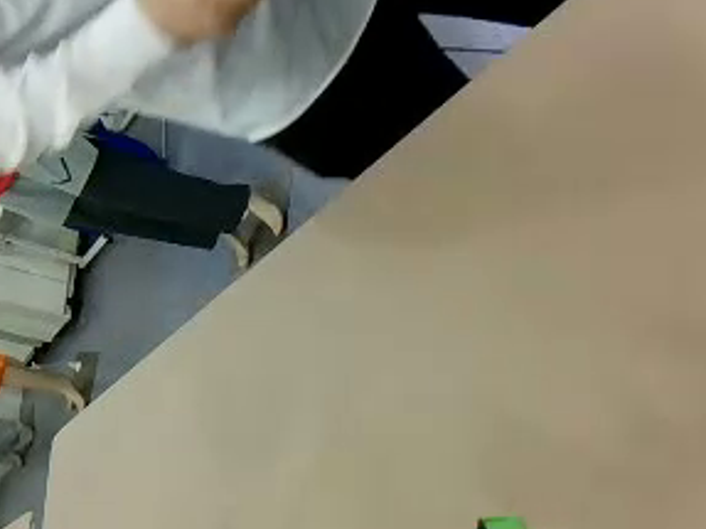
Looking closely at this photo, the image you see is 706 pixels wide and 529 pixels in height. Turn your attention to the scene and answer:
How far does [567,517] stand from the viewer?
0.465 metres

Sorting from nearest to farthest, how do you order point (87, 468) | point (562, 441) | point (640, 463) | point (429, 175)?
point (640, 463), point (562, 441), point (429, 175), point (87, 468)

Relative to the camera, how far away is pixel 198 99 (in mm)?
852

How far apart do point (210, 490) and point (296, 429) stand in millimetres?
157

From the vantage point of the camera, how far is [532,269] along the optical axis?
0.546 meters

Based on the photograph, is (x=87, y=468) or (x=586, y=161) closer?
(x=586, y=161)

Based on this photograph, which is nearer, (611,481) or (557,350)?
(611,481)

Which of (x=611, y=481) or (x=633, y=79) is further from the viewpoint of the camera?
(x=633, y=79)

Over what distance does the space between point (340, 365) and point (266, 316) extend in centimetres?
15.0

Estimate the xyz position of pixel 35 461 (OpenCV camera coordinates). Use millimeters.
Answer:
(-1995, 1246, 5298)

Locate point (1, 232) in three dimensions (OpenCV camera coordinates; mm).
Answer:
(-1958, -193, 4720)

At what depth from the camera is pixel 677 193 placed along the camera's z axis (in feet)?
1.527

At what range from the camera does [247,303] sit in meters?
0.864

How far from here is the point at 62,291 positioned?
4.939m

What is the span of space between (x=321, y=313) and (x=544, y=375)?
0.898ft

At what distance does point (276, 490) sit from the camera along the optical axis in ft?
2.371

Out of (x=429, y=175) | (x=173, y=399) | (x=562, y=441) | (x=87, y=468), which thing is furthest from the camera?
(x=87, y=468)

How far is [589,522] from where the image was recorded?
45.1 cm

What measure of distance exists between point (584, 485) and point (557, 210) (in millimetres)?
170

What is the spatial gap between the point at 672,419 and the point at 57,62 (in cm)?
54.9

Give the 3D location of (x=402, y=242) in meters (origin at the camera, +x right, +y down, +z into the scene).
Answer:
(0.037, -0.017, 0.674)

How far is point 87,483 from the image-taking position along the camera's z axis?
1127 millimetres

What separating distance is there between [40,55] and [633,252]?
1.714ft
